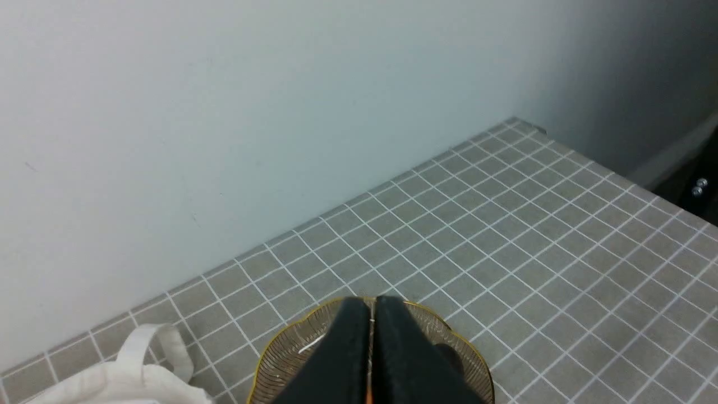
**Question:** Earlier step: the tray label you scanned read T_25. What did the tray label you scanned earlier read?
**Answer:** The tray label read T_25.

**Question:** Need to know the nearer one: the bag strap at (132, 352) or pixel (53, 375).
**Answer:** the bag strap at (132, 352)

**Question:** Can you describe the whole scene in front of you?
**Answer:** I'm looking at a grey tiled surface with light grout lines, bordered by a plain pale wall. A round, gold-rimmed dish holding a dark item sits near my dark gripper, which partly blocks my view of it. A white item with a looped strap or handle is at the lower left, and a dark object is at the right edge.

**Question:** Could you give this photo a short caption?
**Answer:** Gripper over a gold-rimmed dish

**Question:** i need the depth for the plate at (468, 350)
**Answer:** 55.0cm

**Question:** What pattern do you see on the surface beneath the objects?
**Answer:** It has a grid of grey square tiles separated by light lines.

